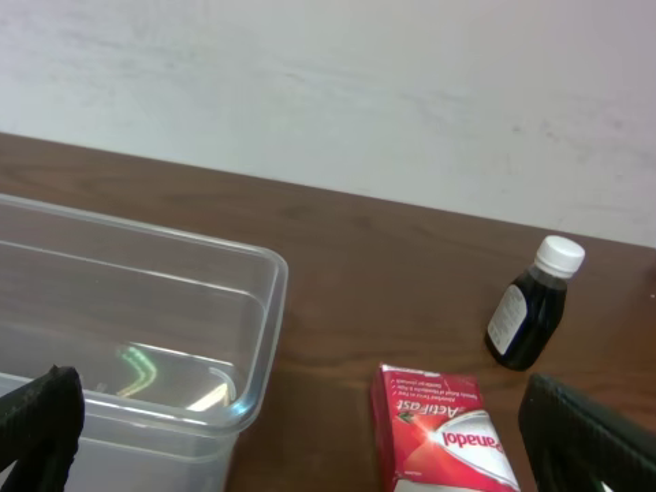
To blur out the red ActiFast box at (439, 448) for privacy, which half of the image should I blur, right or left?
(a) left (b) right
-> (b)
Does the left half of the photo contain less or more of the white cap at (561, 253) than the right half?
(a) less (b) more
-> (a)
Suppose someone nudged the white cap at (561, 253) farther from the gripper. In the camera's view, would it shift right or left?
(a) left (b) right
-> (b)
